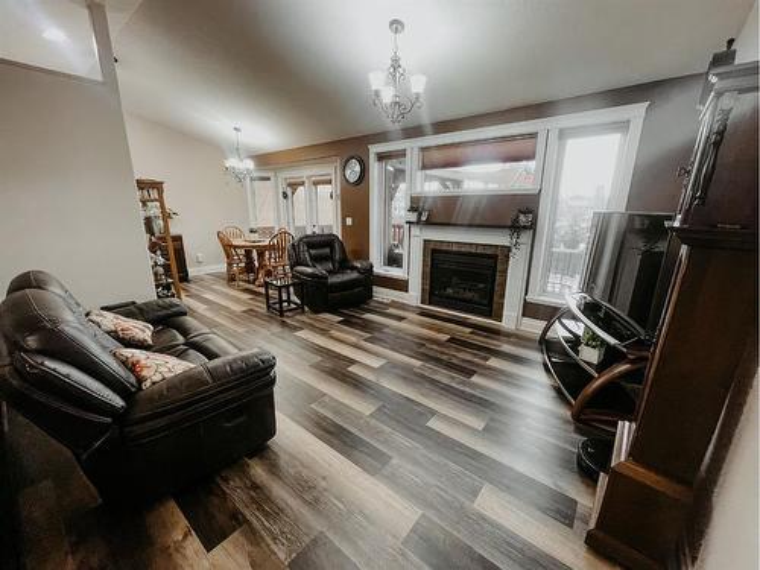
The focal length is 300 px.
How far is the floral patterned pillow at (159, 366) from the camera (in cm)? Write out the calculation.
Endpoints: (114, 352), (193, 367)
True size ~ 39.3 cm
Apparent size = sqrt((193 - 114)**2 + (367 - 352)**2) = 80 px
Depth = focal length * true size / apparent size = 300 * 39.3 / 80 = 147.4 cm
